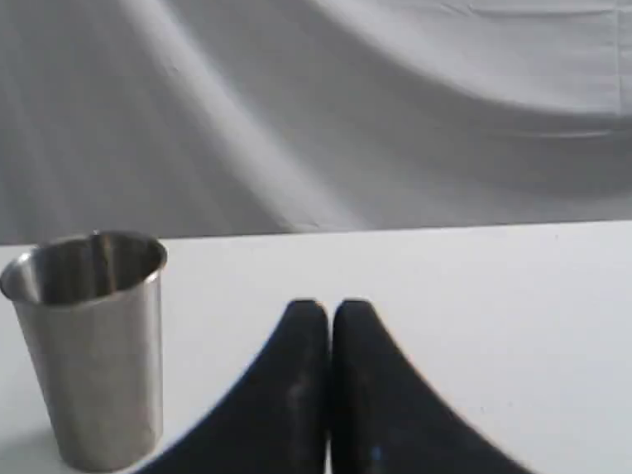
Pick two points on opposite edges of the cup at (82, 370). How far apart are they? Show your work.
Physical size ≈ 13.7 cm
Opposite edges: (82, 236), (82, 470)
Size in the image = 470 − 236 = 234 px
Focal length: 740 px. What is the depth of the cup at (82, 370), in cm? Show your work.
Depth = focal length × physical size ÷ size in the image = 740 × 13.7 ÷ 234 = 43.3 cm
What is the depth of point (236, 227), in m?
1.341
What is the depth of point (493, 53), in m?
1.320
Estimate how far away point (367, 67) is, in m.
1.291
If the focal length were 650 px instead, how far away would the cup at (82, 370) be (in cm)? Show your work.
Depth = focal length × physical size ÷ size in the image = 650 × 13.7 ÷ 234 = 38.1 cm
